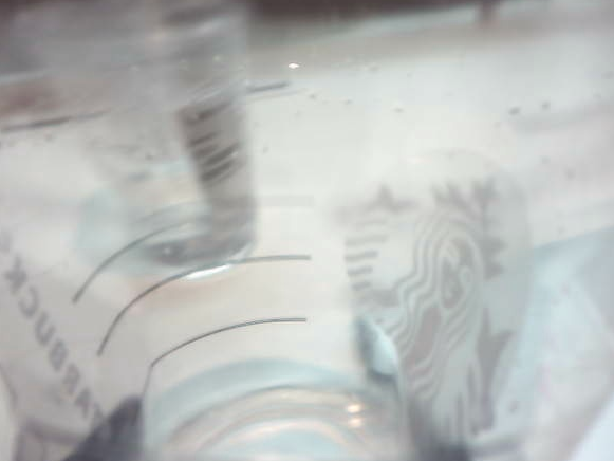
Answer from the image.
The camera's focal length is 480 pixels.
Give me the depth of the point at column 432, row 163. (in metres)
It's 0.349 metres away.
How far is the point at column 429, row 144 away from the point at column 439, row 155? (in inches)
Straight line: 0.7 inches.
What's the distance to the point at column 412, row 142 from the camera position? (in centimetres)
The depth is 37.3 centimetres.
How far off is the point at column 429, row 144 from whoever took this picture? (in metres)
0.371 metres.
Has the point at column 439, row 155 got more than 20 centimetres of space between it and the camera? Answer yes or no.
Yes
